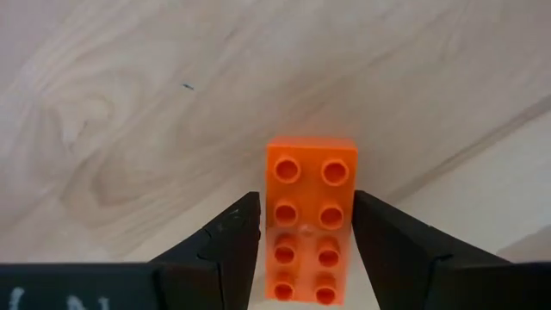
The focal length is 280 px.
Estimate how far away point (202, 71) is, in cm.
11.4
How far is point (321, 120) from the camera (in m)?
0.114
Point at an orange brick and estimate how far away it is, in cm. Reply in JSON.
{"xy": [311, 185], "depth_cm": 9.8}
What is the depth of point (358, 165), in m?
0.118
